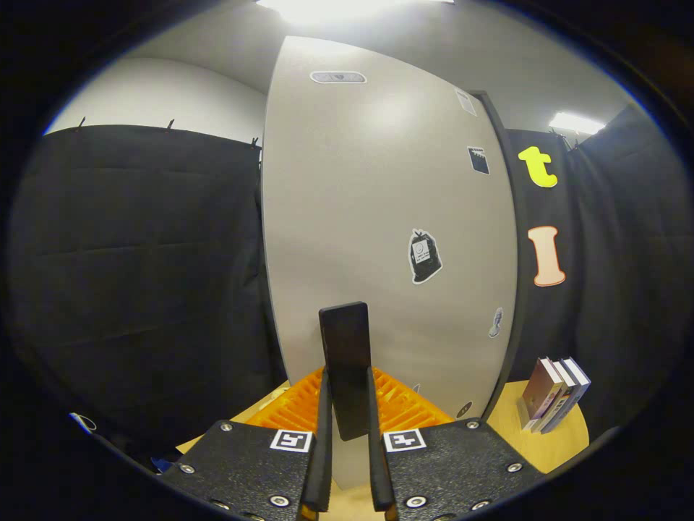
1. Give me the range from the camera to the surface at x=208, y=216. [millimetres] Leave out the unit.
1040
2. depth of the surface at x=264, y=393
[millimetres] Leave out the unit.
1077
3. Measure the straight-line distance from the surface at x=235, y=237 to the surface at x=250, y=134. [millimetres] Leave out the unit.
1095
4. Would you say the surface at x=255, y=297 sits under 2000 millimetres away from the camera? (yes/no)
yes
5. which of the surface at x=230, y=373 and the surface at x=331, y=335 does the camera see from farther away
surface at x=230, y=373
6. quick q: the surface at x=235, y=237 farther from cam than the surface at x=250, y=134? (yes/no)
no
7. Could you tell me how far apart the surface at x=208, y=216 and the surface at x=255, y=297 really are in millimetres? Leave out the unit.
545
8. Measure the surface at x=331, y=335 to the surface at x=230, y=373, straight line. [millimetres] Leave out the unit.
1199
